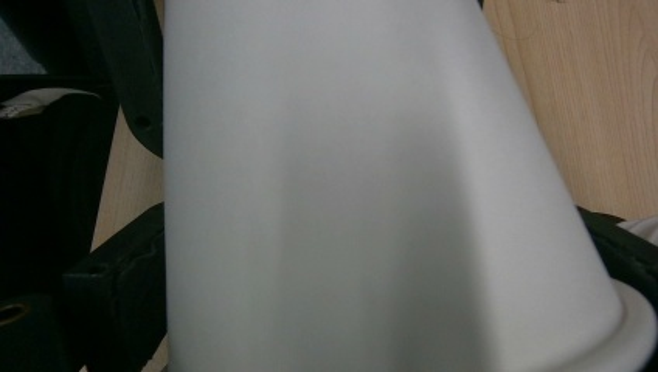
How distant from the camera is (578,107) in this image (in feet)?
0.746

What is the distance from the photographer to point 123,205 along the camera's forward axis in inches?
6.87

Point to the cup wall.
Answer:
(349, 192)

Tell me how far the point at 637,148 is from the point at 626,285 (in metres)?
0.224

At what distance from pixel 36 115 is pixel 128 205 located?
19.9 centimetres

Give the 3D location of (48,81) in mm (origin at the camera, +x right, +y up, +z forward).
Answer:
(-278, 104, 333)

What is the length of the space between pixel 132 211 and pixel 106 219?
1.3cm

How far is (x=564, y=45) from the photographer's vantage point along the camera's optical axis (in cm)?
24.3

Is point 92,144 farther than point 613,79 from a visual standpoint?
Yes

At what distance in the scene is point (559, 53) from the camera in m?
0.240

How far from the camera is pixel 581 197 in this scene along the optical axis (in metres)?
0.207

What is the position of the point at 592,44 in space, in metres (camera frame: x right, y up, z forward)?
(0.194, 0.104, 0.246)

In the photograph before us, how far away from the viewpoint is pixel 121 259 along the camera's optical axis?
60mm

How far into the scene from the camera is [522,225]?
5.7cm

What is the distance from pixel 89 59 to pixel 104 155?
172mm

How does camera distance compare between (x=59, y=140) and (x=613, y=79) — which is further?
(x=59, y=140)

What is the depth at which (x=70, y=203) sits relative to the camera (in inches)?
10.89

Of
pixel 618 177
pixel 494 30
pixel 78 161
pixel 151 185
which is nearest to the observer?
pixel 151 185
